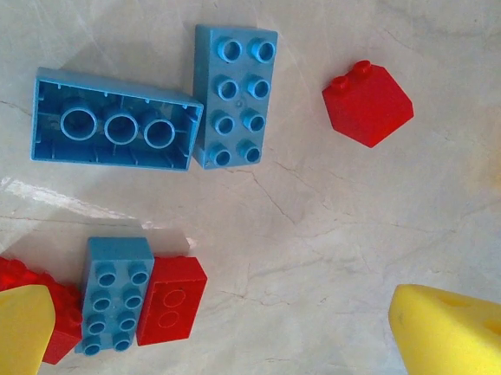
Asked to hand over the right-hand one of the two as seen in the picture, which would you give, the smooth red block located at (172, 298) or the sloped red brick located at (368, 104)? The sloped red brick.
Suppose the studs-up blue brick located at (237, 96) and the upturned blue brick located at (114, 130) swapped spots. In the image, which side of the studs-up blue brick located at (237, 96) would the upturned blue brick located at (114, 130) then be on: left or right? Right.
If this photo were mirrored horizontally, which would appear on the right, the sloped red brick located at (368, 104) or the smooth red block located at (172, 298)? The smooth red block.
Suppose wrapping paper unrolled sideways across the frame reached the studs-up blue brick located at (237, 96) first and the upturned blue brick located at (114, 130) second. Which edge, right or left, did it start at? Right.
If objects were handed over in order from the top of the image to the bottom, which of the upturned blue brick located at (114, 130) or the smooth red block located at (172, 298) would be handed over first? The upturned blue brick.
